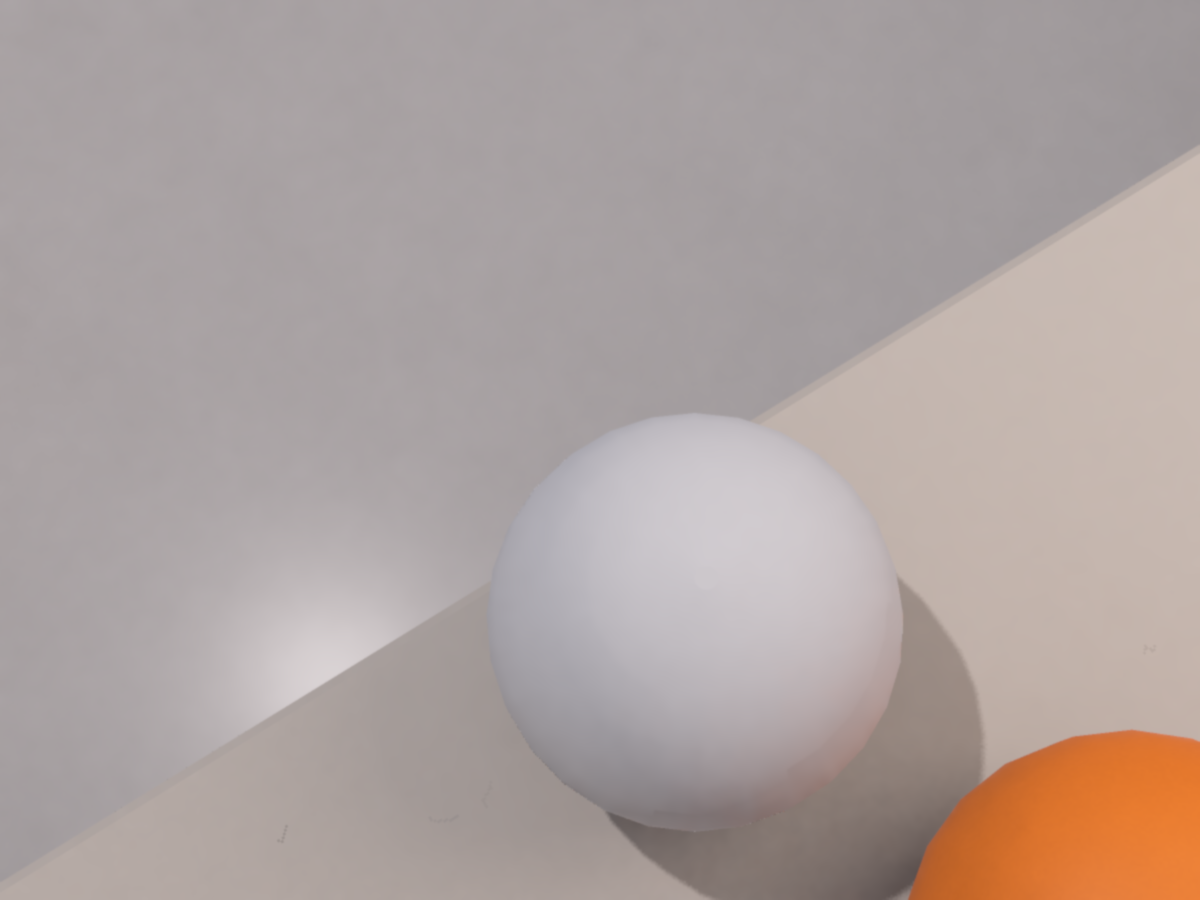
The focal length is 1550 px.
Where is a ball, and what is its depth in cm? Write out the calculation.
Pixel: (695, 622)
Edges: (589, 444), (802, 799)
Apparent size = √((802 − 589)² + (799 − 444)²) = 414 px
True size ≈ 6.3 cm
Depth = focal length × true size / apparent size = 1550 × 6.3 / 414 = 23.6 cm
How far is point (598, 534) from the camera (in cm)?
22.6
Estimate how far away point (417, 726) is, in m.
0.280
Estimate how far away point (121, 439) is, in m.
1.086
